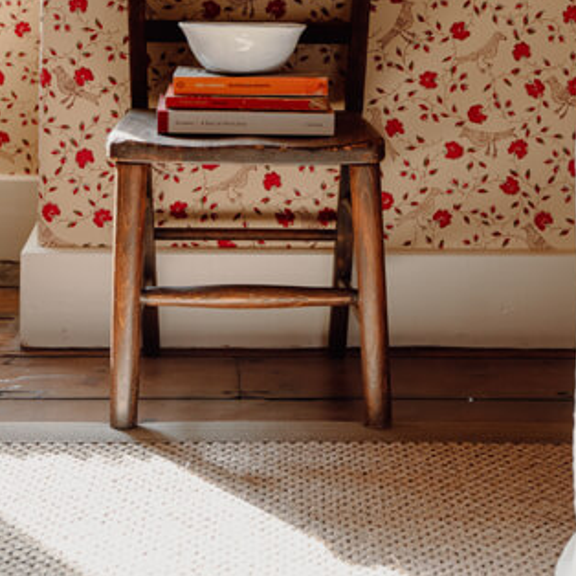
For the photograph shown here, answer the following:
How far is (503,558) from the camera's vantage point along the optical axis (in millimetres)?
1412

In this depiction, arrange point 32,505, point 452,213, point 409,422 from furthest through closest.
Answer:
point 452,213 > point 409,422 > point 32,505

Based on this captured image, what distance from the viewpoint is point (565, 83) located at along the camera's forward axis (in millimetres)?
2049

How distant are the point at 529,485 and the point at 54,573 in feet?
1.87

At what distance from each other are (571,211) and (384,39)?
0.41 m

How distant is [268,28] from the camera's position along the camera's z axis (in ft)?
5.80

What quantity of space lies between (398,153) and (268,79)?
423mm

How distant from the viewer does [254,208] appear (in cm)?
208

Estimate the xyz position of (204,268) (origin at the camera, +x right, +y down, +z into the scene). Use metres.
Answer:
(-0.13, -0.03, 2.07)

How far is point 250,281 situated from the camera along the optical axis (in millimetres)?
2082

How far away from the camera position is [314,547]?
1.43 metres

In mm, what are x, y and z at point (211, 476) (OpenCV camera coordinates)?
(-89, 220, 1597)

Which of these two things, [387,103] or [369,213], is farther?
[387,103]

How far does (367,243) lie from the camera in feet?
5.54

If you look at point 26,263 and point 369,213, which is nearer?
point 369,213

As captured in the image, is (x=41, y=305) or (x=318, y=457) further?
(x=41, y=305)

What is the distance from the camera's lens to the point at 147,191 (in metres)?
1.87

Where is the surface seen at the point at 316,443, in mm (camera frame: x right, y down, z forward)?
(36, 194, 1700)

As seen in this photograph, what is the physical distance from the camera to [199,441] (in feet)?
5.58

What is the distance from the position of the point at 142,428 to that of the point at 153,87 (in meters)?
0.54

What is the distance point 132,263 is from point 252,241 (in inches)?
16.5

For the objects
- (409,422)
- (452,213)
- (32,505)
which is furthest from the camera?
(452,213)

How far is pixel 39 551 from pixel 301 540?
10.7 inches
